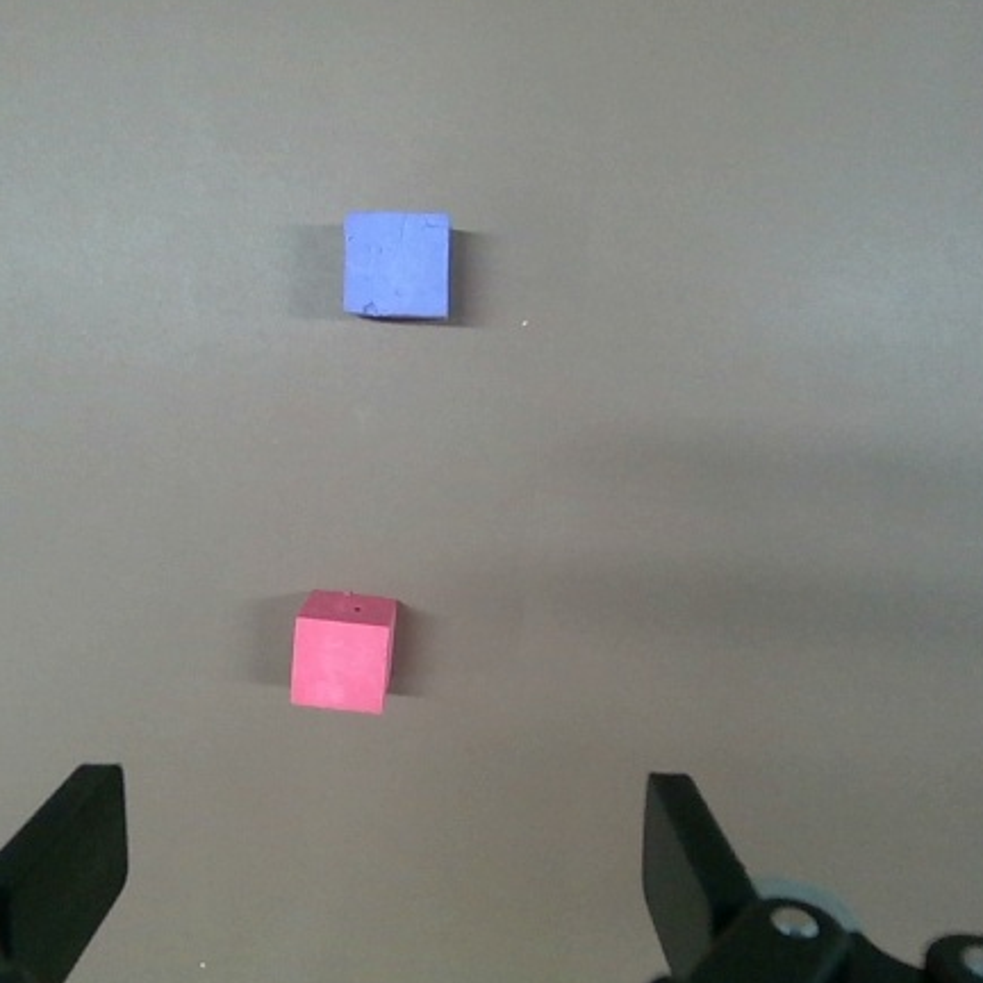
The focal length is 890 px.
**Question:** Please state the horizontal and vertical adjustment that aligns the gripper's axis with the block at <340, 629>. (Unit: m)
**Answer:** left 0.054 / down 0.060

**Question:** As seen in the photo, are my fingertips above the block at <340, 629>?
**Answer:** no

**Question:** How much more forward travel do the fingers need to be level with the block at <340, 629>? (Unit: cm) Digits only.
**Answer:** 38.8

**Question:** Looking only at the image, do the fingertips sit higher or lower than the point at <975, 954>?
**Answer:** higher

